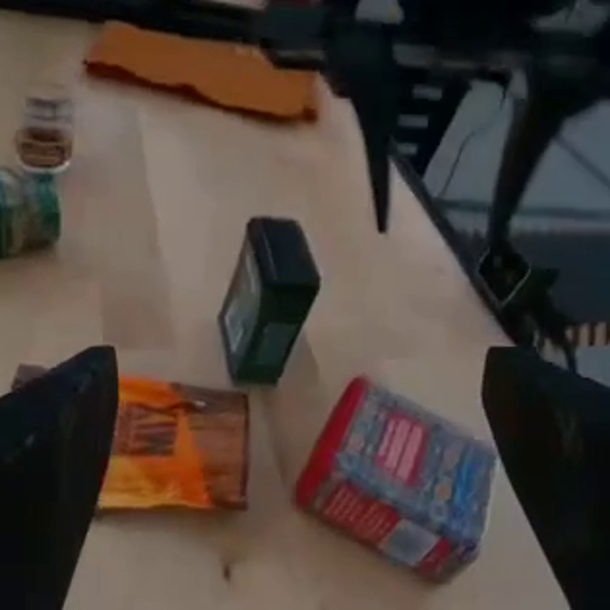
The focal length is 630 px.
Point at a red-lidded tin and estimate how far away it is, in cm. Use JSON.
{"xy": [394, 483], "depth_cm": 28.6}
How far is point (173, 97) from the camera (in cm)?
60.4
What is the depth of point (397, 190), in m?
0.58
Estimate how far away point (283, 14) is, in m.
0.28
